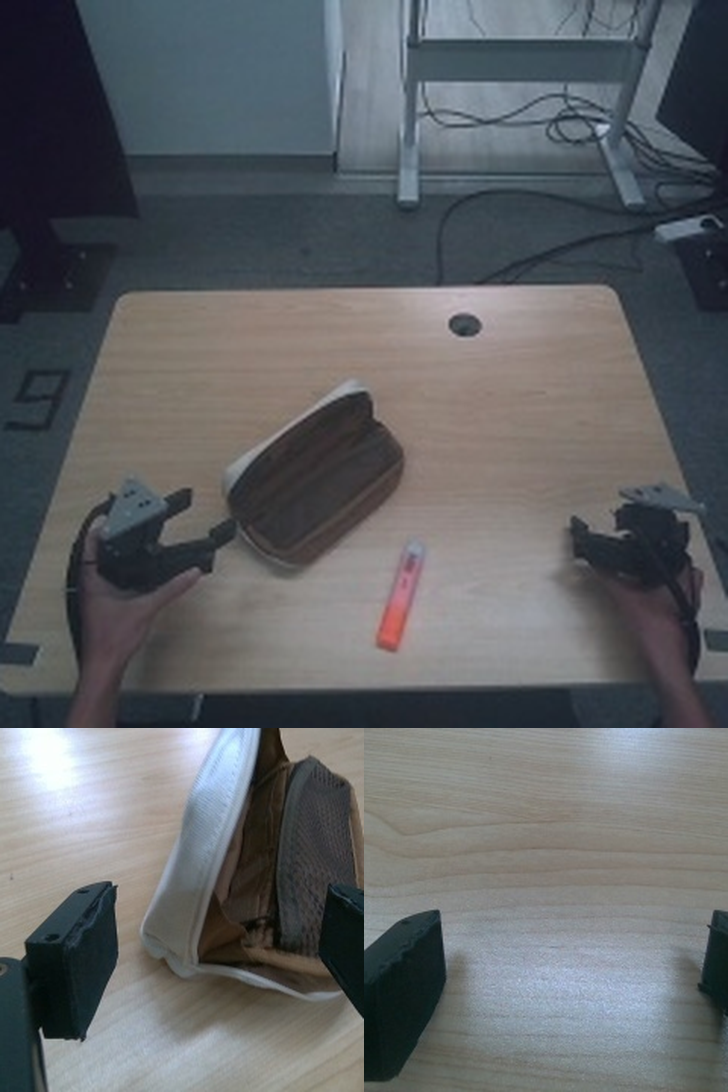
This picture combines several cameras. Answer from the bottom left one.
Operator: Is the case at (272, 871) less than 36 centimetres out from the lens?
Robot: Yes
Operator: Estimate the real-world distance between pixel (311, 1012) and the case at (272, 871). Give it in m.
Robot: About 0.082 metres
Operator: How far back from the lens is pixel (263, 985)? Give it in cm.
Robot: About 15.4 centimetres
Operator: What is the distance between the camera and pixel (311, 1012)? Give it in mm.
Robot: About 180 millimetres
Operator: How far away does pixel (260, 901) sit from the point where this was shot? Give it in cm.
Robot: About 17.5 centimetres
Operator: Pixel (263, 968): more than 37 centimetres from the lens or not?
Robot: No
